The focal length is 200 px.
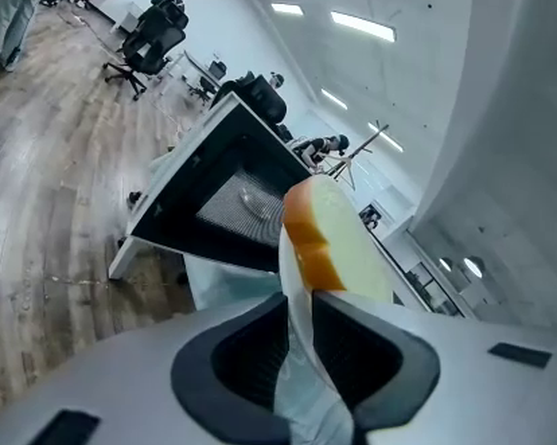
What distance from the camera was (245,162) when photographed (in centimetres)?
26.6

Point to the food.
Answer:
[327,239]

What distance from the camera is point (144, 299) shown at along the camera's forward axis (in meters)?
0.930

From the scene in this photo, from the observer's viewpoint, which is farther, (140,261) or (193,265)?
(140,261)

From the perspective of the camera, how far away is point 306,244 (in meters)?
0.114

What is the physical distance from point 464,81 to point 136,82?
340.9 centimetres

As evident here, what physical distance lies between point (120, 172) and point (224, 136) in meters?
1.499

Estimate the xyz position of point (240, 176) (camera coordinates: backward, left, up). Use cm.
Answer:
(-28.2, 5.5, 6.4)

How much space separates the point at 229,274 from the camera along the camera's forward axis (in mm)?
413

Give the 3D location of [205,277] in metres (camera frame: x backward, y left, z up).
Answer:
(-0.414, 0.152, -0.116)

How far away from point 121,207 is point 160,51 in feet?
6.234

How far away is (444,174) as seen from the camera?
1.950 m

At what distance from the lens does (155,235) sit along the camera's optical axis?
0.929 feet

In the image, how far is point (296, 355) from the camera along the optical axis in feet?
1.261

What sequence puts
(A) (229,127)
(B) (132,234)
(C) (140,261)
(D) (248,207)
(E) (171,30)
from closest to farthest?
(A) (229,127), (B) (132,234), (D) (248,207), (C) (140,261), (E) (171,30)

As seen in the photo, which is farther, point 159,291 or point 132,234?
point 159,291

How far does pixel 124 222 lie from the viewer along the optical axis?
3.536ft

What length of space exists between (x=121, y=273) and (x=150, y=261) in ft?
0.802
